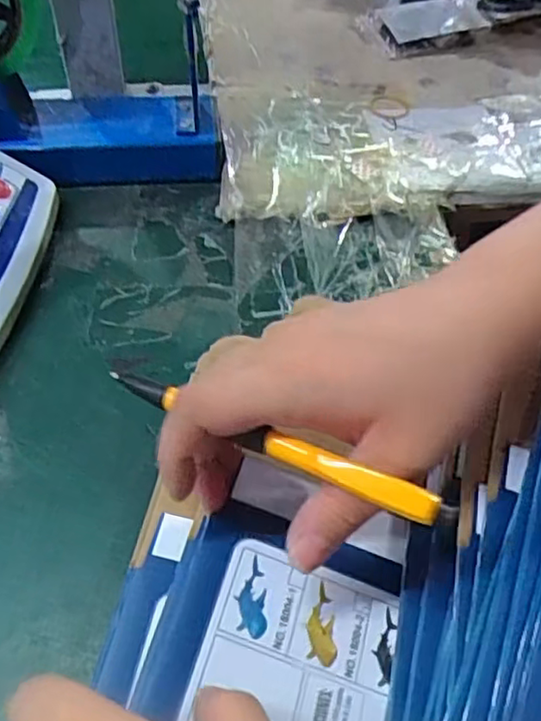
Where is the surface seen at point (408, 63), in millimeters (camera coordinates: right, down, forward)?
(114, -246, 564)

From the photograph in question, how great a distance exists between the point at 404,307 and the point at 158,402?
0.295 feet

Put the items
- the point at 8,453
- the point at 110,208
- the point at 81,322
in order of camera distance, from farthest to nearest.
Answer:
the point at 110,208
the point at 81,322
the point at 8,453

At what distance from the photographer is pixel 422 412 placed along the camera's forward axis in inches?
7.97

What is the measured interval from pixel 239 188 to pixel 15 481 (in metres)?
0.242

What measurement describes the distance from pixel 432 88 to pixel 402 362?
0.419 metres

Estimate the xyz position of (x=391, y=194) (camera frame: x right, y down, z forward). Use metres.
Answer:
(0.082, -0.112, 0.455)

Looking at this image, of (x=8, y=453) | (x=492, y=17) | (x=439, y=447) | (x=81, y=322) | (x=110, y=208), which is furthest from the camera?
(x=492, y=17)

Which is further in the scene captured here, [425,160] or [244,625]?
[425,160]

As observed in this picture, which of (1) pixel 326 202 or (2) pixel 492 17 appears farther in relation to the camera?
(2) pixel 492 17

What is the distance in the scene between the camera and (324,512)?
209 millimetres

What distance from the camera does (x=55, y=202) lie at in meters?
0.422

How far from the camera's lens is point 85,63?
1.523 feet

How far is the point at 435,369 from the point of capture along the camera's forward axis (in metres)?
0.204

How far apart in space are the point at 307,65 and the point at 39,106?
220 mm

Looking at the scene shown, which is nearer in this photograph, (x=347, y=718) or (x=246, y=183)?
(x=347, y=718)

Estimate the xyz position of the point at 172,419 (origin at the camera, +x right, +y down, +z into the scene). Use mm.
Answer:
(-31, 19, 205)

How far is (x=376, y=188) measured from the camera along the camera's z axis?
0.456 meters

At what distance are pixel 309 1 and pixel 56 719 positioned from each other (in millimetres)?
638

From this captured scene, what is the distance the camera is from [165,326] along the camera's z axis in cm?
38.2

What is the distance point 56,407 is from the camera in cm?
33.8

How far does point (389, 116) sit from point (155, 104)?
6.95 inches

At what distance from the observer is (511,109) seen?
1.741ft
